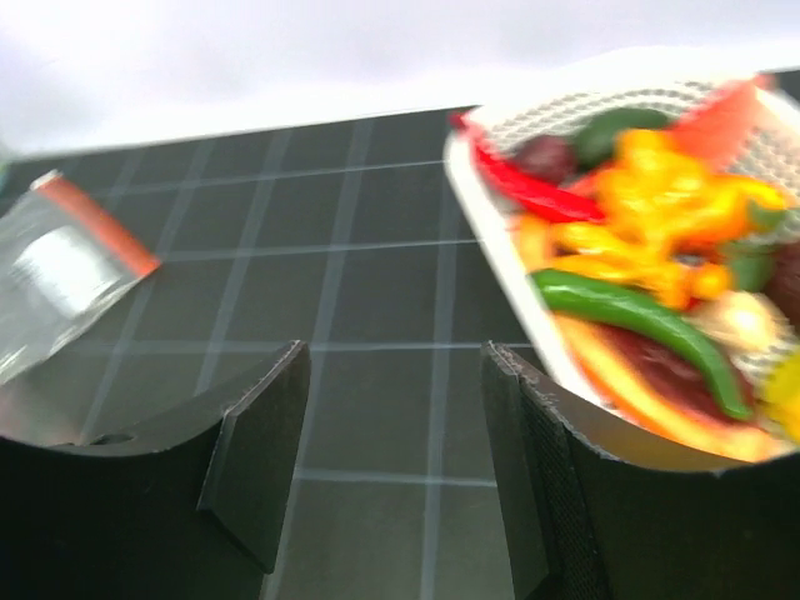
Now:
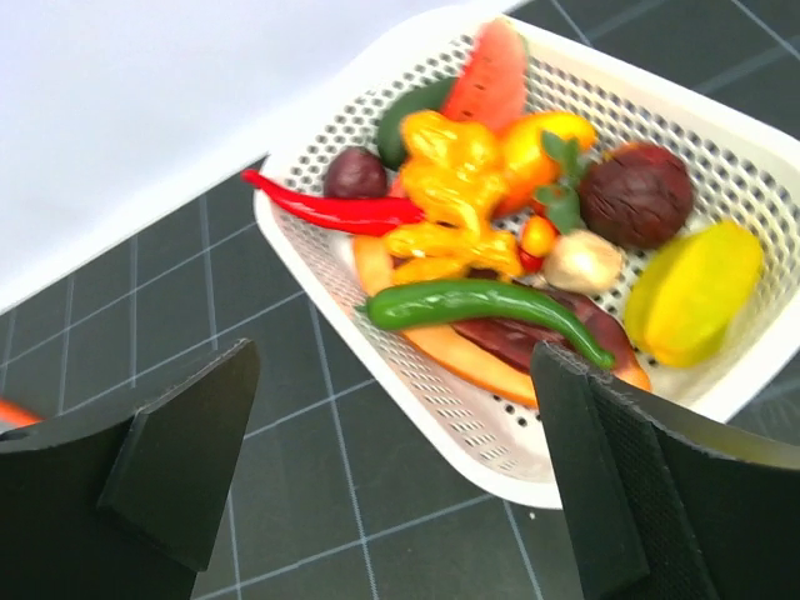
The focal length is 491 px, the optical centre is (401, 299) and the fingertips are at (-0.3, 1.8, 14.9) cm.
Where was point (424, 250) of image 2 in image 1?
[600, 250]
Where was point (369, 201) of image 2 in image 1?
[552, 188]
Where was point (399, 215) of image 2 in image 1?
[578, 211]
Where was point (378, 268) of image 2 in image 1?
[535, 249]
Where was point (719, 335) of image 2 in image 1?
out of view
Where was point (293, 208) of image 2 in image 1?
[480, 165]
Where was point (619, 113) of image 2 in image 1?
out of view
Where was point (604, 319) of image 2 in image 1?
[740, 376]
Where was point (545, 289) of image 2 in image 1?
[698, 329]
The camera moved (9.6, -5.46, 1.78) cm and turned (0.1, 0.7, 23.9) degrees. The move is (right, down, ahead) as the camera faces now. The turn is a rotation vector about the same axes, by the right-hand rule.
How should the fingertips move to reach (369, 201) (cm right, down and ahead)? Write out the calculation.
In image 1: (552, 188)
Lens distortion: small
Without the rotation = (552, 188) rotated by (-0.1, -0.7, -23.9) degrees = (488, 139)
Disparity in x = 488 - 369 = 119 px
Pixels from centre = 488 - 401 = 87 px
Depth = (focal length * move right - pixels from centre * move ahead) / disparity = (491 * 9.6 - 87 * 1.78) / 119 = (4713.6 - 154.86) / 119 = 4558.74 / 119 = 38.3 cm
Right of the camera = (x - centre x) * depth / focal length = (369 - 401) * 38.3 / 491 = -2.5 cm
Down from the camera = (y - centre y) * depth / focal length = (201 - 299) * 38.3 / 491 = -7.6 cm
From the fingertips = (right, down, depth) - fingertips = (-2.5, -7.6, 38.3) - (-0.3, 1.8, 14.9) = (-2.2, -9.4, 23.4) cm
Is that point where the fingertips would close? no
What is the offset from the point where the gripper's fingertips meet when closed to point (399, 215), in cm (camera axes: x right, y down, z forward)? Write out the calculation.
In image 1: (578, 211)
Lens distortion: small
Without the rotation = (578, 211) rotated by (-0.1, -0.7, -23.9) degrees = (521, 150)
Disparity in x = 521 - 399 = 122 px
Pixels from centre = 521 - 401 = 120 px
Depth = (focal length * move right - pixels from centre * move ahead) / disparity = (491 * 9.6 - 120 * 1.78) / 122 = (4713.6 - 213.6) / 122 = 4500 / 122 = 36.9 cm
Right of the camera = (x - centre x) * depth / focal length = (399 - 401) * 36.9 / 491 = -0.2 cm
Down from the camera = (y - centre y) * depth / focal length = (215 - 299) * 36.9 / 491 = -6.3 cm
From the fingertips = (right, down, depth) - fingertips = (-0.2, -6.3, 36.9) - (-0.3, 1.8, 14.9) = (0.1, -8.1, 22.0) cm
Is that point where the fingertips would close? no
